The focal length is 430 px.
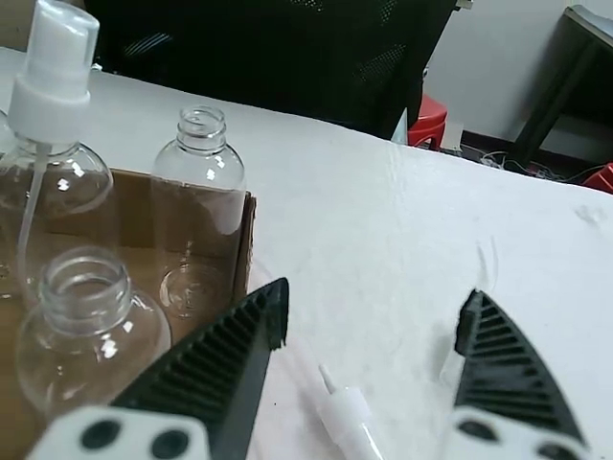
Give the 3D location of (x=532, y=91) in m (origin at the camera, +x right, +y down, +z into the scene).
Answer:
(0.880, -0.564, 1.764)

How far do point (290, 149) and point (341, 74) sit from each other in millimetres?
194

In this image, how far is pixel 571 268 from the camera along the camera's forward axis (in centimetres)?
33.8

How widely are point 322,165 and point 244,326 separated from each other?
0.922ft

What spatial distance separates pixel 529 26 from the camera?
5.333 feet

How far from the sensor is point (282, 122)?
16.15 inches

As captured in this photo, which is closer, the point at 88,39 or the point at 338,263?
the point at 88,39

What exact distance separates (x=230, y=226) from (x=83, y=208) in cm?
5.8

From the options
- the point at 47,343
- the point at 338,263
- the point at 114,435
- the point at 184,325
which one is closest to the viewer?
the point at 114,435

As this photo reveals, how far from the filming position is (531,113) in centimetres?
182.2

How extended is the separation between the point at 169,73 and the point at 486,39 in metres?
1.489

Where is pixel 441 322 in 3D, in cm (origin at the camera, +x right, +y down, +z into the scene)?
(7.8, 5.7, 26.8)

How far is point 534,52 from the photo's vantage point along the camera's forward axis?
1674 mm

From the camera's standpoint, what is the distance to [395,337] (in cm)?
25.2

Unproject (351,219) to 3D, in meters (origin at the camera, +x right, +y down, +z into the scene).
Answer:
(0.028, -0.008, 0.326)

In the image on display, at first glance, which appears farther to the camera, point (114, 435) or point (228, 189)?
point (228, 189)

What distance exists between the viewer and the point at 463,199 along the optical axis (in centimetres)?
37.7

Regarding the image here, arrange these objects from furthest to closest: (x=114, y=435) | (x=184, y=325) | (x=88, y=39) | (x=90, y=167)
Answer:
(x=184, y=325), (x=90, y=167), (x=88, y=39), (x=114, y=435)

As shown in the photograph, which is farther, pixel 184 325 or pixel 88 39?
pixel 184 325

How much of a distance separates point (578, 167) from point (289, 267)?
80.01 inches

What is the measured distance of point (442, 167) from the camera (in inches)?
16.19

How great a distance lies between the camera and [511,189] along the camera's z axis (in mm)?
410

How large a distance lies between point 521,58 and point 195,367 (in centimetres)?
193.3
